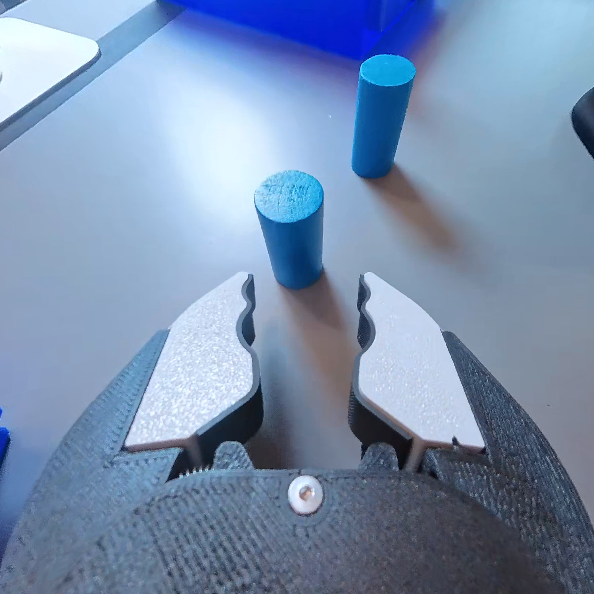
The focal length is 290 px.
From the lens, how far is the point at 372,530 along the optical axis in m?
0.045

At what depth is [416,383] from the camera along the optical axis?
2.90 inches

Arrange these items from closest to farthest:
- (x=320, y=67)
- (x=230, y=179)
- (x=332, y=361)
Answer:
1. (x=332, y=361)
2. (x=230, y=179)
3. (x=320, y=67)

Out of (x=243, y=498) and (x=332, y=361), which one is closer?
(x=243, y=498)

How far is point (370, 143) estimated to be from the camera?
0.179 metres

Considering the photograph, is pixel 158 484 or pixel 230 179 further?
pixel 230 179

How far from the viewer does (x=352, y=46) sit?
256mm

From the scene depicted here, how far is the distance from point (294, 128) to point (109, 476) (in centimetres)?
24.4

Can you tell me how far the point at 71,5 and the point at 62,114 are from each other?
8.09 inches

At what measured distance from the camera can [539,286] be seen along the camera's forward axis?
15.9cm

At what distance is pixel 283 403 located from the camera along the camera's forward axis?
14.4 cm

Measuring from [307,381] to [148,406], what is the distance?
0.090 meters

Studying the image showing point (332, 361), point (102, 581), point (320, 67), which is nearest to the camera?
point (102, 581)

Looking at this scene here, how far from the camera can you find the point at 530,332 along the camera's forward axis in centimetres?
14.9

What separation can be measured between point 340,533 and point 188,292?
15.3 centimetres

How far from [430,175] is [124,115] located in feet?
0.830

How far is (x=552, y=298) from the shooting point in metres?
0.156

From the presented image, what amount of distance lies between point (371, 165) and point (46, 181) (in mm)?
236

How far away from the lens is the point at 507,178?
0.636 feet

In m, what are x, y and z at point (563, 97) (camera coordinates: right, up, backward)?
(0.214, 0.160, -0.224)

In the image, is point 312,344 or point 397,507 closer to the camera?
point 397,507

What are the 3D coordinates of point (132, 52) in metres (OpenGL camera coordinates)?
(-0.161, 0.240, -0.292)

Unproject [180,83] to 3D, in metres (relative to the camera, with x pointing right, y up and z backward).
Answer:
(-0.103, 0.193, -0.266)
